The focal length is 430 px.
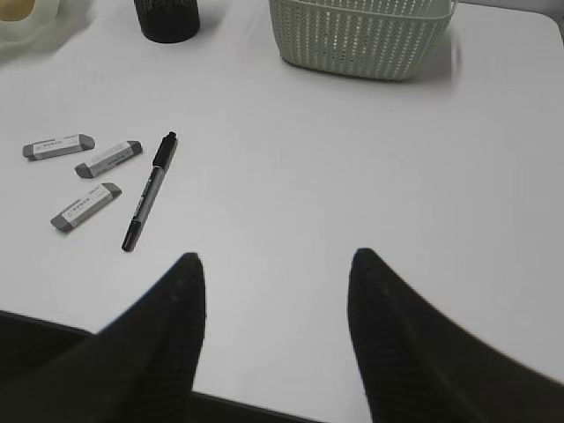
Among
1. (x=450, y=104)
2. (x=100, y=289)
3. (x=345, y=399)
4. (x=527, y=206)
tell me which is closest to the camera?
(x=345, y=399)

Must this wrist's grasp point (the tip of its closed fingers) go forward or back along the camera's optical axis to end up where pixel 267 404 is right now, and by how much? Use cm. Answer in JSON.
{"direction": "forward", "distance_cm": 18.5}

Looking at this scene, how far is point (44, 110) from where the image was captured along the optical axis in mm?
473

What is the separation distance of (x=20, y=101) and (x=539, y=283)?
1.792 ft

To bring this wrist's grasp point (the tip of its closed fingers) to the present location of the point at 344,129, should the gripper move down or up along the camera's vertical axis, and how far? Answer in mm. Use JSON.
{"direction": "up", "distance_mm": 97}

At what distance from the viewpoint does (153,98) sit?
1.606 feet

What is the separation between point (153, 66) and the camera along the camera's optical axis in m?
0.523

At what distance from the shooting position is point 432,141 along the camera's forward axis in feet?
1.506

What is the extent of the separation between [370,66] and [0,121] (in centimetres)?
40.7

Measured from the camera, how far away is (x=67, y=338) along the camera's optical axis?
33.5 centimetres

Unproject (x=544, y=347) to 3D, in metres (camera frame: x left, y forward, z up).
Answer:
(-0.199, 0.334, -0.116)

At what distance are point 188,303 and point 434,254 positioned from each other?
1.047 feet

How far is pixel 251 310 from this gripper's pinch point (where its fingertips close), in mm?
234

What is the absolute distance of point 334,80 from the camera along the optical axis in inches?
20.31

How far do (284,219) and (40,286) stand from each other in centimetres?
20.8

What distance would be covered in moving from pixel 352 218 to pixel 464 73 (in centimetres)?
26.4

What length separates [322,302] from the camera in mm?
350

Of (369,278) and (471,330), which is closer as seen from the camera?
(369,278)

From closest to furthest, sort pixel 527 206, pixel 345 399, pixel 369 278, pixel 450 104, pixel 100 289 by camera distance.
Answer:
pixel 369 278 → pixel 345 399 → pixel 100 289 → pixel 527 206 → pixel 450 104

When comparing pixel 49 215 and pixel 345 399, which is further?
pixel 49 215

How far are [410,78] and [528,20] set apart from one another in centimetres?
22.3

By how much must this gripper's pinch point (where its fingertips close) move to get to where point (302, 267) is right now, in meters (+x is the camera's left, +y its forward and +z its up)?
(-0.017, 0.246, -0.036)

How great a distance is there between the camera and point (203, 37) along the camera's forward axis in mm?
559

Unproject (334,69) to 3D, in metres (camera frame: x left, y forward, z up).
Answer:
(-0.060, 0.511, 0.149)

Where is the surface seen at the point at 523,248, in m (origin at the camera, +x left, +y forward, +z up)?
(-0.211, 0.385, -0.046)

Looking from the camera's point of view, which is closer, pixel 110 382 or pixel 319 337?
pixel 110 382

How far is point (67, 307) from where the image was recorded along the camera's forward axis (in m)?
0.344
